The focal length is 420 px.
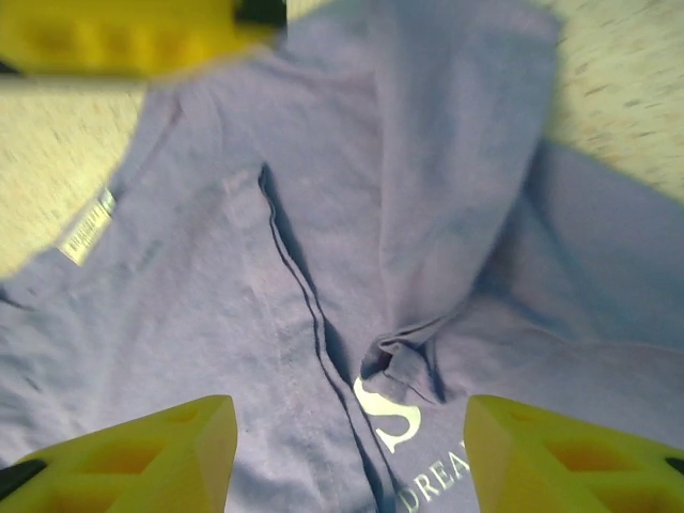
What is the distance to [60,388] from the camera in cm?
24.8

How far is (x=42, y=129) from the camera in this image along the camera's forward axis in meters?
0.303

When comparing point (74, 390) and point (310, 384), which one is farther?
point (74, 390)

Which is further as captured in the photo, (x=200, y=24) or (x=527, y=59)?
(x=527, y=59)

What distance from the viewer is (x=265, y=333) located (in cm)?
20.6

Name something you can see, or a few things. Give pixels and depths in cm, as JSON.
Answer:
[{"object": "white lettering", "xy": [390, 412], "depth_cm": 17.8}]

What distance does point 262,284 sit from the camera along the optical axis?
21.2 cm

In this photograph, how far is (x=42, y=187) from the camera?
11.41 inches

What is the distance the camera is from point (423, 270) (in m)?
0.179

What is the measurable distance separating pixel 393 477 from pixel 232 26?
170mm

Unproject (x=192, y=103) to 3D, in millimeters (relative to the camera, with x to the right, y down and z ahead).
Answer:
(-92, -96, 254)

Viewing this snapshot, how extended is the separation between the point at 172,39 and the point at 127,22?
1.0 cm

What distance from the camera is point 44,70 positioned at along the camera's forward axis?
0.269 ft

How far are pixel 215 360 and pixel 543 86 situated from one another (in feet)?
0.659

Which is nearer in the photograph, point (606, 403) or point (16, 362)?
point (606, 403)

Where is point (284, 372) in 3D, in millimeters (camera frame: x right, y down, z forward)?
(-28, 53, 198)

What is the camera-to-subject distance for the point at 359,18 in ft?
0.728

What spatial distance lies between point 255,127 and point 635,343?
20.4 cm
